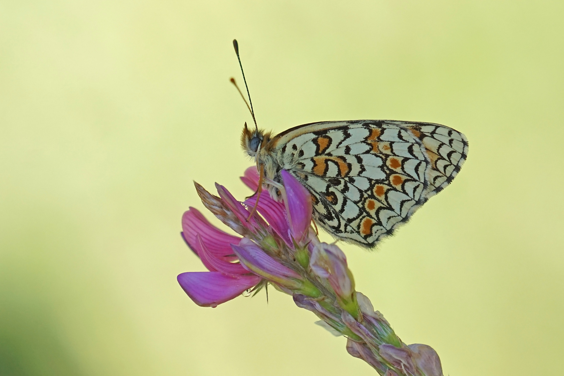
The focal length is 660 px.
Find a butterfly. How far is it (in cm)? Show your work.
Position in the image: (358, 168)
Opposite edges: (246, 153), (453, 177)
Size in the image = √((453 - 246)² + (177 - 153)²) = 208 px
True size ≈ 2.4 cm
Depth = focal length × true size / size in the image = 660 × 2.4 / 208 = 7.6 cm
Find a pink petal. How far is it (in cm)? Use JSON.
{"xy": [213, 287], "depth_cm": 6.8}
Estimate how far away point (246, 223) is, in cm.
6.9
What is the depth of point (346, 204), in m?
0.076
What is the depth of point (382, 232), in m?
0.076
